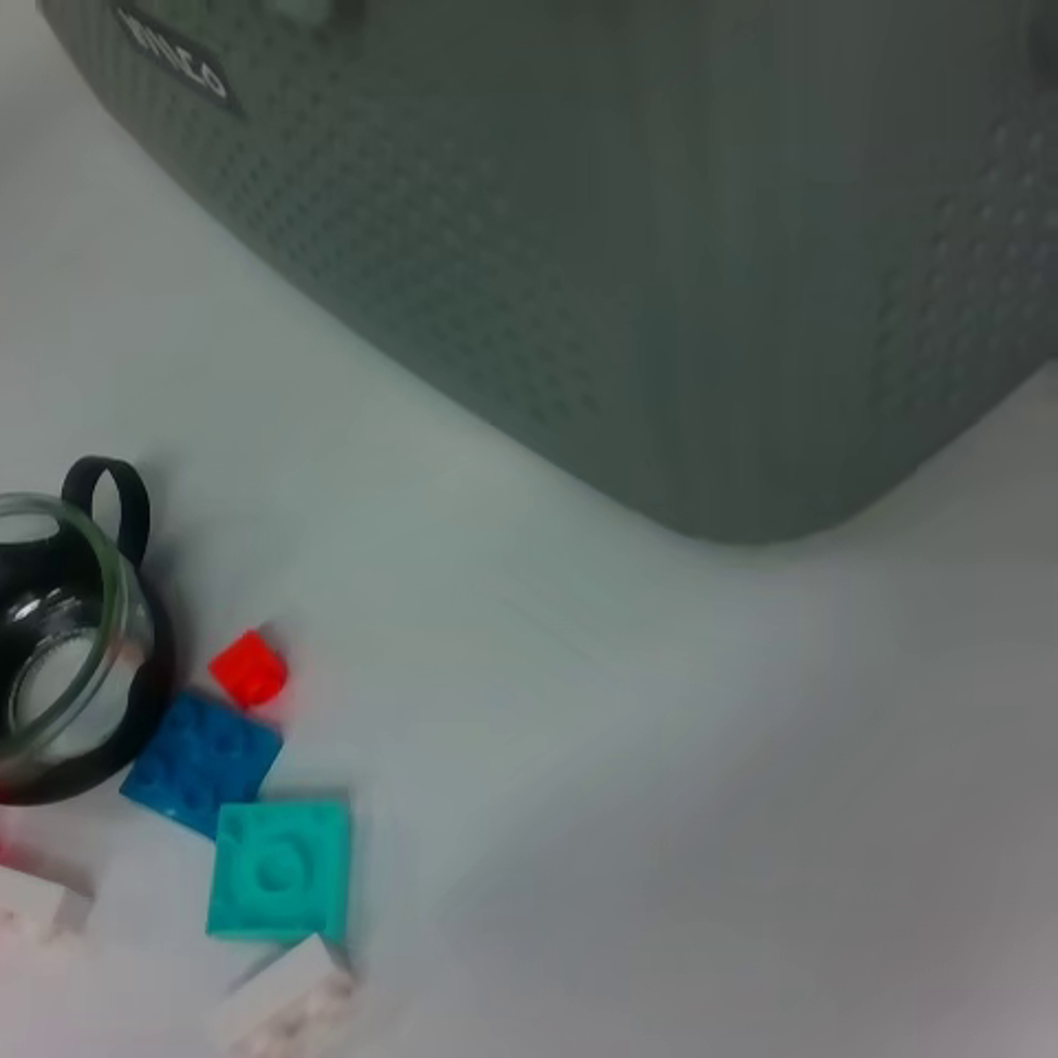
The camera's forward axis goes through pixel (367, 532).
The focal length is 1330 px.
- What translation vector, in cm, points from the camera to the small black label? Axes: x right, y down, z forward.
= [-5.0, -12.0, 32.9]
